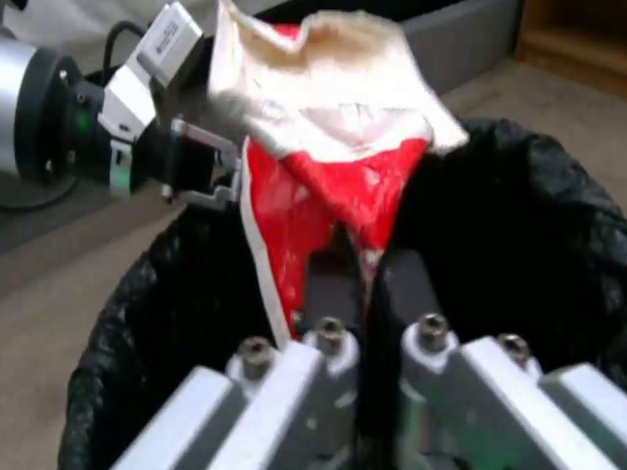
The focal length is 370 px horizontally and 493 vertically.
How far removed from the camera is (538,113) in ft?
3.324

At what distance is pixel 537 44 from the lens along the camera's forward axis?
3.899ft

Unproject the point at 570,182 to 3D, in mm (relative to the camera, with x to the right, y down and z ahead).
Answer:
(119, -18, 166)

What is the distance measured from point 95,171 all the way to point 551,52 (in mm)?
1351

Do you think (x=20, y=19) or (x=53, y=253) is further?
(x=53, y=253)

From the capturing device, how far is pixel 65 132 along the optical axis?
231 mm

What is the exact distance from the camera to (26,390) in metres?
0.610

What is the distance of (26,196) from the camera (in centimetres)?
80.9

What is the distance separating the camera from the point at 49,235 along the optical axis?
86.8 centimetres

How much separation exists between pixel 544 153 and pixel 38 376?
76.3 centimetres

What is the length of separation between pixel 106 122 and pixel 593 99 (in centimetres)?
125.0

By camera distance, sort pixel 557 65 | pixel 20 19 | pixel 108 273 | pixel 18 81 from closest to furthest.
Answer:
pixel 18 81 → pixel 20 19 → pixel 108 273 → pixel 557 65

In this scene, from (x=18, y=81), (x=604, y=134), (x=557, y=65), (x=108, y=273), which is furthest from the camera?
(x=557, y=65)

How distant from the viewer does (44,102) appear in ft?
0.718

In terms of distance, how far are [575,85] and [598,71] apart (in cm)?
6.1

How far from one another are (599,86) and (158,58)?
1.272 meters

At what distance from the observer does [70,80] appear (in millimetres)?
235

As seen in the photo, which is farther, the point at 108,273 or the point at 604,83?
the point at 604,83

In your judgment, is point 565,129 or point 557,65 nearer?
point 565,129

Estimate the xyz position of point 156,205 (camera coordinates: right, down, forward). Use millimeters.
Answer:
(-379, -53, 896)

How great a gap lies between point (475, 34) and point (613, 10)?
508 mm

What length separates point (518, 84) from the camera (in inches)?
44.80

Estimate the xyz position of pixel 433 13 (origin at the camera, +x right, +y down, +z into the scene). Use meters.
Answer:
(0.347, -0.478, 1.050)
